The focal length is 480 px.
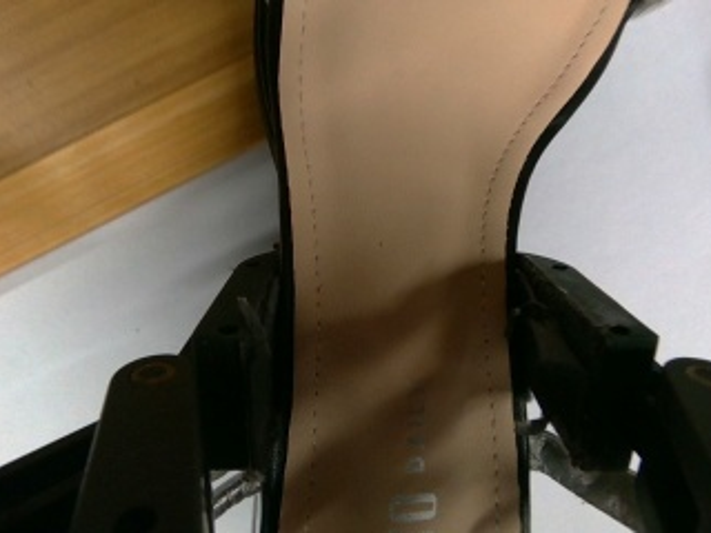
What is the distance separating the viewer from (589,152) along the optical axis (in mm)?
136

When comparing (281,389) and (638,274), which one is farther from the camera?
(638,274)

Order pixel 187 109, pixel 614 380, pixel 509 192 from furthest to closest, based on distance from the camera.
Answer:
pixel 187 109, pixel 509 192, pixel 614 380

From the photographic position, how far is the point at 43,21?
12.3 cm

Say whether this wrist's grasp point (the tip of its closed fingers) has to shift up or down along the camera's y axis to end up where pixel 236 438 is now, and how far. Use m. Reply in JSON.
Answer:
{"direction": "down", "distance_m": 0.019}

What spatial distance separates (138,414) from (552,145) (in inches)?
4.86

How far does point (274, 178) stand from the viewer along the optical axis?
0.133 meters

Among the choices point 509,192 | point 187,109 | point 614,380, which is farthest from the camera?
point 187,109

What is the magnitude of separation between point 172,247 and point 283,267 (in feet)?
0.192

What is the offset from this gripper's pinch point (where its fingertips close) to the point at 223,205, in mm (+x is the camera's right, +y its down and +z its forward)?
(-48, -24, 20)

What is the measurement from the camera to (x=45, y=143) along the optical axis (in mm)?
127

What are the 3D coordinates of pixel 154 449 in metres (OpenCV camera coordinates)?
(-0.023, 0.021, 0.056)

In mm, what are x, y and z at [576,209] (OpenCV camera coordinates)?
(64, -16, 138)

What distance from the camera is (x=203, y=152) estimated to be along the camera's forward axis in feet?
0.415

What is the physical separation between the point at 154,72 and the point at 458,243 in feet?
0.304

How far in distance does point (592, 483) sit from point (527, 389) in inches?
0.71

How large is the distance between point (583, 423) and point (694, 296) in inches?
3.94

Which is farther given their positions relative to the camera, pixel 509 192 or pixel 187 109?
pixel 187 109

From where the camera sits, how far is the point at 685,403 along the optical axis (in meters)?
0.061

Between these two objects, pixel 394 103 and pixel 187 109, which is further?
pixel 187 109

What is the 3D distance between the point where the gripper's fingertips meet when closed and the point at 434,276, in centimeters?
2.4

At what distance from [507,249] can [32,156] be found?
0.123 metres

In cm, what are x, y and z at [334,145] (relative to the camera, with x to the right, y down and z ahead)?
(-0.4, -2.2, 8.8)

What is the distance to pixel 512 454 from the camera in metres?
0.087

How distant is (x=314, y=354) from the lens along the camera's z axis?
88 millimetres

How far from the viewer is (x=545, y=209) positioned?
138mm

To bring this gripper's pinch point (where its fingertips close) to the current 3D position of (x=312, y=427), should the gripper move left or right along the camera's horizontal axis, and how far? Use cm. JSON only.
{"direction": "left", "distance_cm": 1.9}
